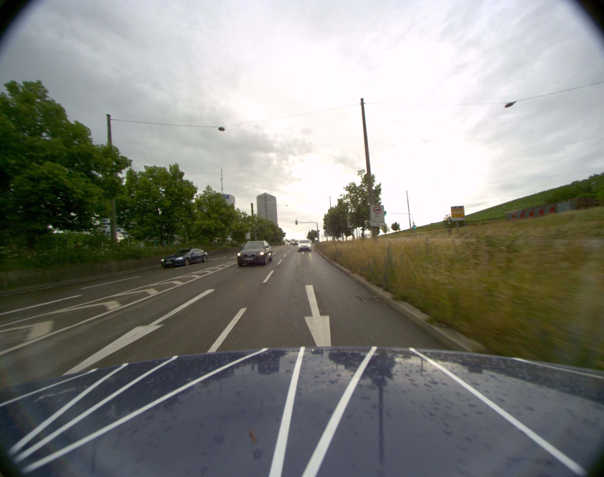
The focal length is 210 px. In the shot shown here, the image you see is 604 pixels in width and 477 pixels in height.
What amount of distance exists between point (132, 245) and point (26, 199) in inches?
262

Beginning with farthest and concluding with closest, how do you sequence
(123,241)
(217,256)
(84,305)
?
(217,256) → (123,241) → (84,305)

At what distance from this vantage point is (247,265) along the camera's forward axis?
48.5 feet

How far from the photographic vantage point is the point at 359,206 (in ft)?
73.1

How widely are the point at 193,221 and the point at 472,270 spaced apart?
957 inches

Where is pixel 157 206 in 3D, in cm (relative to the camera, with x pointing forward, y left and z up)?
(2016, 1383, 327)

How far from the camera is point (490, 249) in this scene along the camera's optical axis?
5.59 metres

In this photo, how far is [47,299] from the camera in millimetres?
7897

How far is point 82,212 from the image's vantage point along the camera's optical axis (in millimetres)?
12060

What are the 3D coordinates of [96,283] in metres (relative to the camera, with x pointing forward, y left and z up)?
(11.64, 11.32, -2.32)

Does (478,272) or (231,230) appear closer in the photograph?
(478,272)

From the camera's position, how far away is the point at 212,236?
28340 millimetres

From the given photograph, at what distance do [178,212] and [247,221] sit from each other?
2117 cm

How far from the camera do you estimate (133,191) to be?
2029cm

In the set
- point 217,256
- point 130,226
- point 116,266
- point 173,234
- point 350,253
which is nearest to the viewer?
point 350,253

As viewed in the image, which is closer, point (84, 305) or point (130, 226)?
point (84, 305)

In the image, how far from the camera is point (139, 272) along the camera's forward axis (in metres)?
15.7

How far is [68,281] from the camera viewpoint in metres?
11.9

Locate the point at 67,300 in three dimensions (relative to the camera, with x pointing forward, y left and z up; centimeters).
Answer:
(743, 824, -209)

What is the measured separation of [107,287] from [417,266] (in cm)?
1290

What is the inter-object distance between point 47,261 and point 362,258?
1719 cm

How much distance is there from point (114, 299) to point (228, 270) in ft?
20.0

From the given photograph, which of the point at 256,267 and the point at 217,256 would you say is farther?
the point at 217,256
